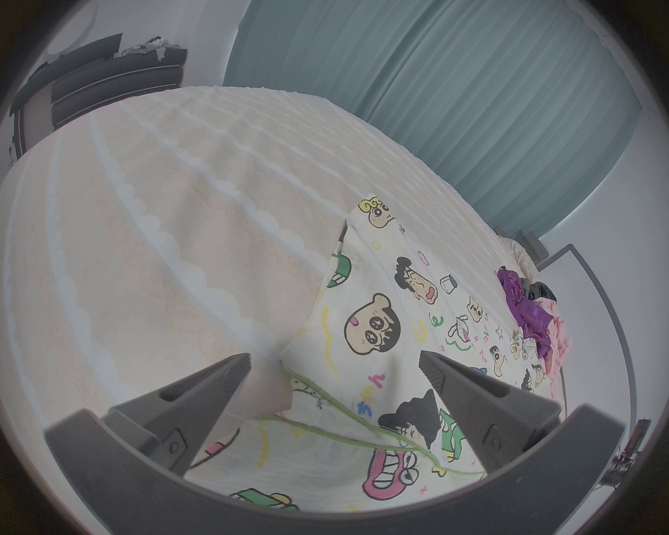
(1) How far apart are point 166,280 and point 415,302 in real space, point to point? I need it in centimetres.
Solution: Approximately 20 centimetres.
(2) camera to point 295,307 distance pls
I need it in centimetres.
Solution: Approximately 12 centimetres.
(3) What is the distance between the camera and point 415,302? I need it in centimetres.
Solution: Approximately 17 centimetres.
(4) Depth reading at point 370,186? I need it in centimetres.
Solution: Approximately 29 centimetres.
